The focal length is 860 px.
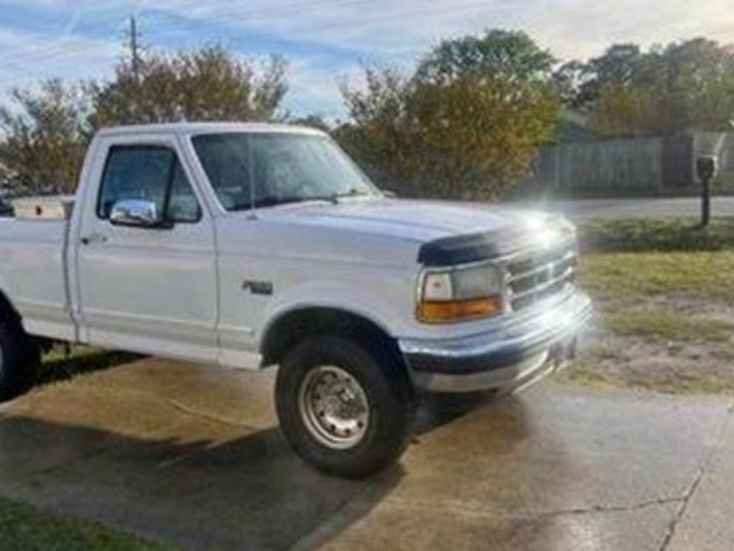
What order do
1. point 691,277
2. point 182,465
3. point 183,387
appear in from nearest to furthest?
point 182,465
point 183,387
point 691,277

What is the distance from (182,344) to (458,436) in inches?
71.8

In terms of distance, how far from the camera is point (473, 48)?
54216 millimetres

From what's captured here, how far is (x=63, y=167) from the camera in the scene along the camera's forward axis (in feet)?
55.8

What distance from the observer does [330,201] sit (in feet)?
18.0

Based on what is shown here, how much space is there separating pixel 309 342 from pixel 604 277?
7.32m

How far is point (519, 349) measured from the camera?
4447 millimetres

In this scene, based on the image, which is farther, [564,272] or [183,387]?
[183,387]

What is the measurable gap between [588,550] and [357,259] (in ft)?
5.77

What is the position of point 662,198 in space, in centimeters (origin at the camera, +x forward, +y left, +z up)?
(2905, -978, 256)

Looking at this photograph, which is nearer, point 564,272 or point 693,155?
point 564,272

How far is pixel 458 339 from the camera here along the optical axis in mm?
4297

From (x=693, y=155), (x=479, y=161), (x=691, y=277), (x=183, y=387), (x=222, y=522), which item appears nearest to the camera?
(x=222, y=522)

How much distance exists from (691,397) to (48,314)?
456 cm

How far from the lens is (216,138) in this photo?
18.0 feet

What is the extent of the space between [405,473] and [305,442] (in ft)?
1.91

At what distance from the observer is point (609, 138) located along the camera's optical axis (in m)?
40.1

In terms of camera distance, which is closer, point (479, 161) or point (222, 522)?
point (222, 522)

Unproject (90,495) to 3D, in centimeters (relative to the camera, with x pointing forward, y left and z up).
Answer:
(463, 152, -121)

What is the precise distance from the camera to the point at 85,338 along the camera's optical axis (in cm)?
586

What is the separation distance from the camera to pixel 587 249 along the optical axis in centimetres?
1455

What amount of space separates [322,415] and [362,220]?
1.11m

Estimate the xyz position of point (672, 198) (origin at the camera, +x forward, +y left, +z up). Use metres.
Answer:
(28.75, -9.99, 2.53)
